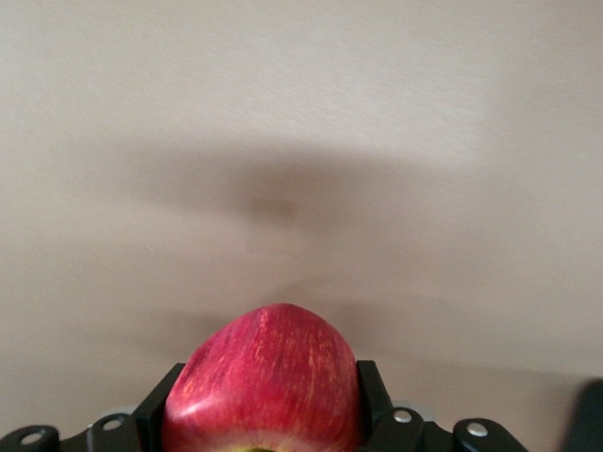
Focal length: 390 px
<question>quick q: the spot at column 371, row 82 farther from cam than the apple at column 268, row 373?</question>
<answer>Yes</answer>
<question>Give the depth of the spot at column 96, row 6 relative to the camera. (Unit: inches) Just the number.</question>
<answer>7.0</answer>
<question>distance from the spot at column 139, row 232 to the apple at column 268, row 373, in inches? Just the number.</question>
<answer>5.1</answer>
